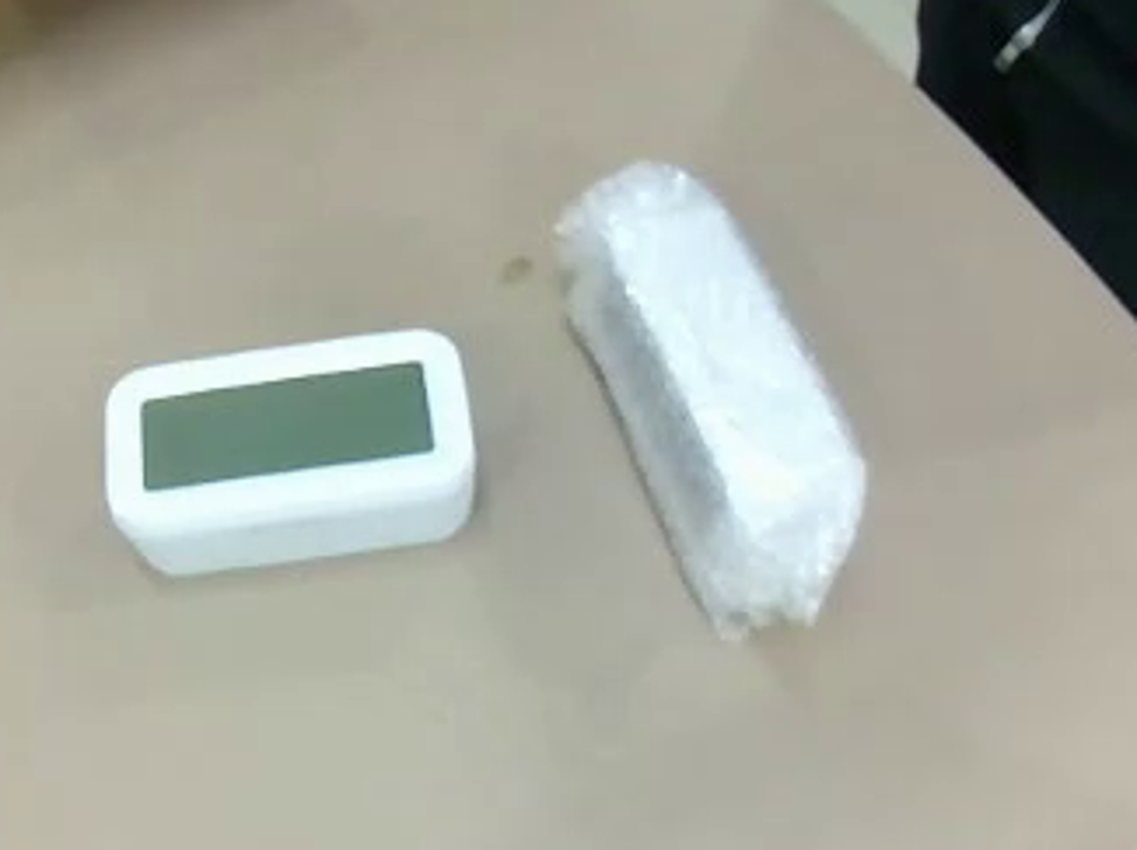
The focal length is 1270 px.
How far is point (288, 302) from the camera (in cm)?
49.2
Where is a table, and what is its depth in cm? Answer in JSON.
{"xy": [12, 176], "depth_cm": 54.4}
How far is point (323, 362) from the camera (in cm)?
43.0
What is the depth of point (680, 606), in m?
0.42
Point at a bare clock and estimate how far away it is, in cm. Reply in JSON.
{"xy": [295, 452], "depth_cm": 41.7}
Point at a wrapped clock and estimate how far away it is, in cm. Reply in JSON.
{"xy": [708, 400], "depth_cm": 37.5}
